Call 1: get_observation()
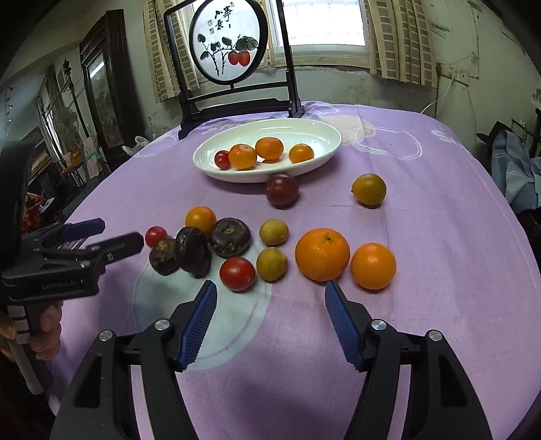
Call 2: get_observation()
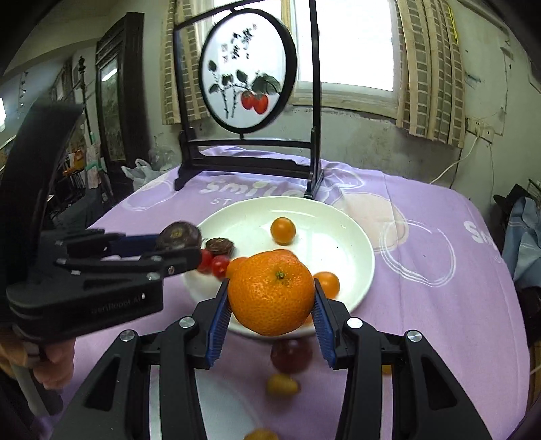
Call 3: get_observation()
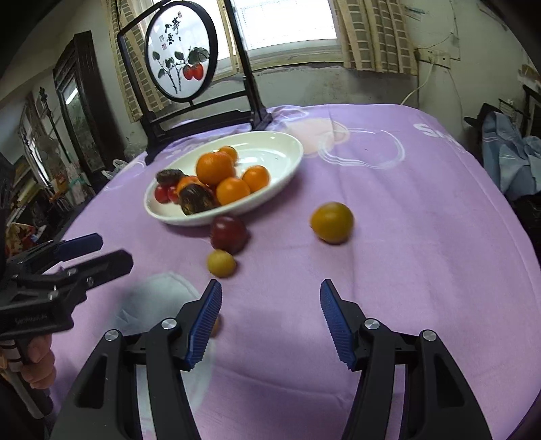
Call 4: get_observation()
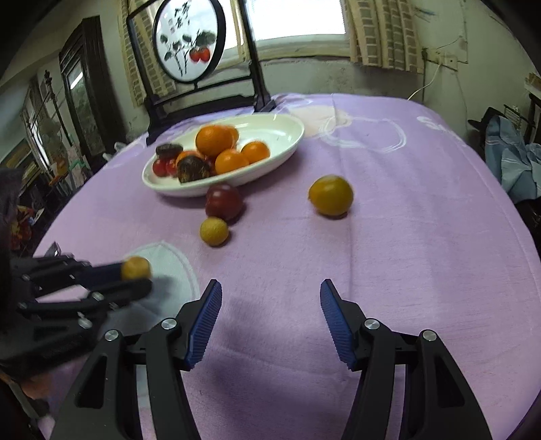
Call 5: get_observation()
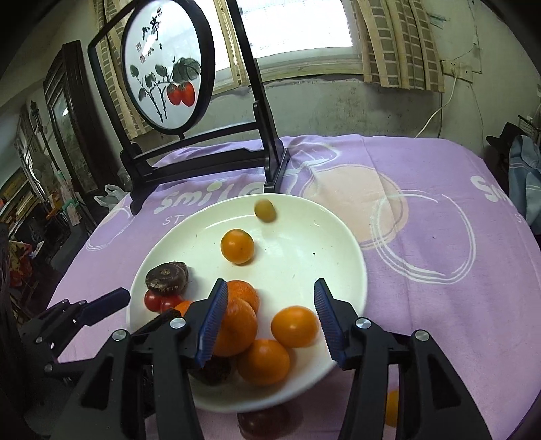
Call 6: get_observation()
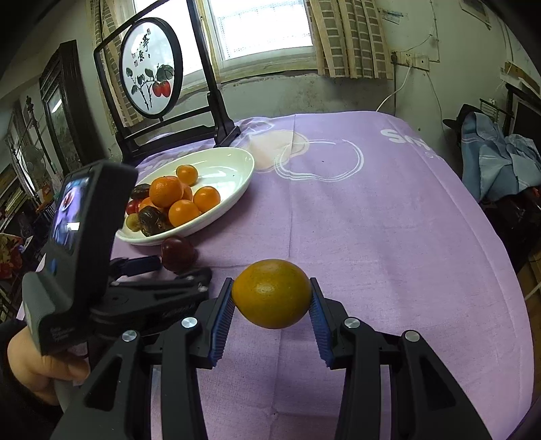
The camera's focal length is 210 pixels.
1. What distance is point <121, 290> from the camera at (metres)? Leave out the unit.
0.100
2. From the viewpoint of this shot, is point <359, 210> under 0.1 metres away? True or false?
false
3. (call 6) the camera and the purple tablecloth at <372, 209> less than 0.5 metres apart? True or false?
true
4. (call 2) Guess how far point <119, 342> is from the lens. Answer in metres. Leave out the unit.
0.055
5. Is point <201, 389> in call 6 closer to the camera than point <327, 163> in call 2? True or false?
true
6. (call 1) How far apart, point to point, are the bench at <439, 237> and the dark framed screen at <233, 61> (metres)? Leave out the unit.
0.579
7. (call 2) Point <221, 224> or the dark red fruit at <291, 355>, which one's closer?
dark red fruit at <291, 355>
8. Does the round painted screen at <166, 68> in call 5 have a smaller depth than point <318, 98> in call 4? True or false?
true
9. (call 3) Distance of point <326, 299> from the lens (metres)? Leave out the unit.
0.106
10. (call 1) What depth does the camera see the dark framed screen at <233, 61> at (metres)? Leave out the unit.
0.404
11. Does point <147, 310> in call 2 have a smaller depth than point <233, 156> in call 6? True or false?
true
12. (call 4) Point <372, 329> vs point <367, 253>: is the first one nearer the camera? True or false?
true
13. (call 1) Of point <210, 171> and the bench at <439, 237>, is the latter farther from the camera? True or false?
false
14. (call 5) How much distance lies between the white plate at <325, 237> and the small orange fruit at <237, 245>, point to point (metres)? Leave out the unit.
0.095
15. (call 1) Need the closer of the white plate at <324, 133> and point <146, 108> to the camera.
white plate at <324, 133>
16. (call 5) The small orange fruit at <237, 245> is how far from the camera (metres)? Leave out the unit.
0.220
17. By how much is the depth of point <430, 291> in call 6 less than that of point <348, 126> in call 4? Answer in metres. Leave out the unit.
0.169
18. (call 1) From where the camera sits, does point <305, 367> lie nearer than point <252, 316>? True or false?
true
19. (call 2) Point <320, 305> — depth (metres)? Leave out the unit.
0.091
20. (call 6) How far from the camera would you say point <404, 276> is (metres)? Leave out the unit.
0.156
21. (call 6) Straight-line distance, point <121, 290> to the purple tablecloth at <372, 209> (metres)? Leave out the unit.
0.249
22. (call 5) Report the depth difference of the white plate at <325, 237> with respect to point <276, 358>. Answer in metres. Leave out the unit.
0.101
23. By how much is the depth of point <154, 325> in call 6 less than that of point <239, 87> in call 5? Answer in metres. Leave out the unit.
0.680
